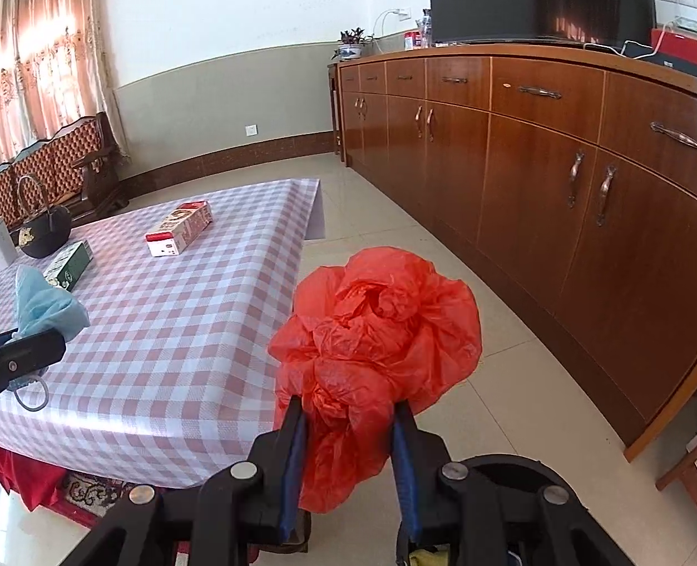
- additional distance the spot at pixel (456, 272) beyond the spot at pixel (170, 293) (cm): 82.1
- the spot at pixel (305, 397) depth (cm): 10.5
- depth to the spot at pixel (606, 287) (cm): 59.0
